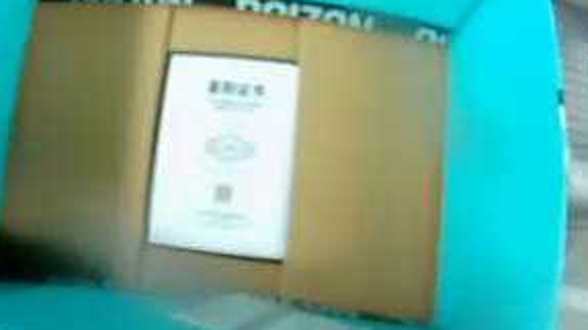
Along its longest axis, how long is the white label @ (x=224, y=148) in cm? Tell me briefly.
The estimate for the length of the white label @ (x=224, y=148) is 16.1 centimetres.
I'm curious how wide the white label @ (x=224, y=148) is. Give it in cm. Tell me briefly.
The span of the white label @ (x=224, y=148) from edge to edge is 10.9 centimetres.
